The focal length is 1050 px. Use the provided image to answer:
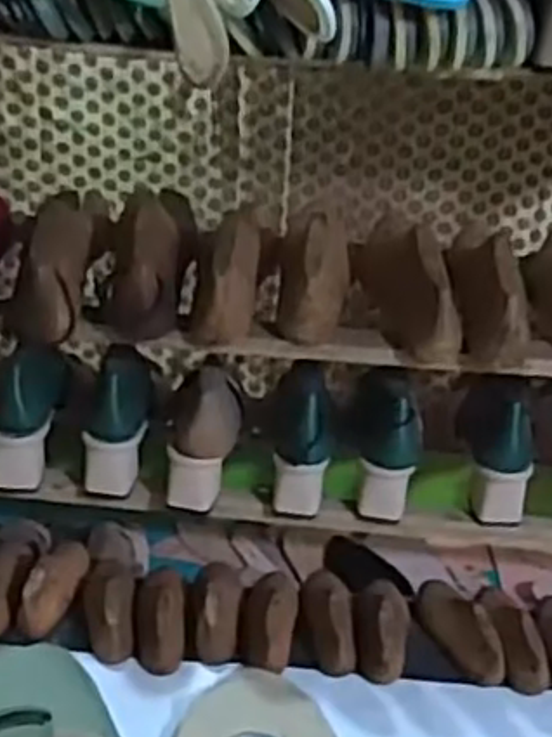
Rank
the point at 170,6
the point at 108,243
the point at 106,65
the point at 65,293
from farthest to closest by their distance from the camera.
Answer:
the point at 106,65 → the point at 108,243 → the point at 65,293 → the point at 170,6

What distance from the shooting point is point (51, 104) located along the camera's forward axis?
4.027 ft

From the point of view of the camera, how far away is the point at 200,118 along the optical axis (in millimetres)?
1226

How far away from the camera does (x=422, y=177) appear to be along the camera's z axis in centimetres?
123.9

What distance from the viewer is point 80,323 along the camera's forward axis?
96.2 centimetres

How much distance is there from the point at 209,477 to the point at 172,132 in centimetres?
43.4

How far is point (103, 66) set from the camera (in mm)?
1208

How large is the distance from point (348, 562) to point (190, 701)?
42.0cm

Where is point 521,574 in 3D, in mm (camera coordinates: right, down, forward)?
(319, 268, 1363)

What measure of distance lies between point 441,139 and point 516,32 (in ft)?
1.381

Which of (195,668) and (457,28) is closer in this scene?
(457,28)

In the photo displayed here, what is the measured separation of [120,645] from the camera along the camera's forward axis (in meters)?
0.992

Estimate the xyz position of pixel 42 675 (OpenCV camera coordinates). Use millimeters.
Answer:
(-211, 277, 927)

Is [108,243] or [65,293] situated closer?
[65,293]

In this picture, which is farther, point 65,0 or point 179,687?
point 179,687

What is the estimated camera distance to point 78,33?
2.677ft

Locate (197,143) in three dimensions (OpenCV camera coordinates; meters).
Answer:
(-0.092, -0.259, 1.237)

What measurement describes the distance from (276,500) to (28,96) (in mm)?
556

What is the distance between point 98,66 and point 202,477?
499 millimetres

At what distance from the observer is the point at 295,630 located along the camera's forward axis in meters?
1.048

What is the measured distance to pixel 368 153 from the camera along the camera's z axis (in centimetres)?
123.5

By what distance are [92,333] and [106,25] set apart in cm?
27.5

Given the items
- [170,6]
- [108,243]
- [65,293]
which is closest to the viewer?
[170,6]
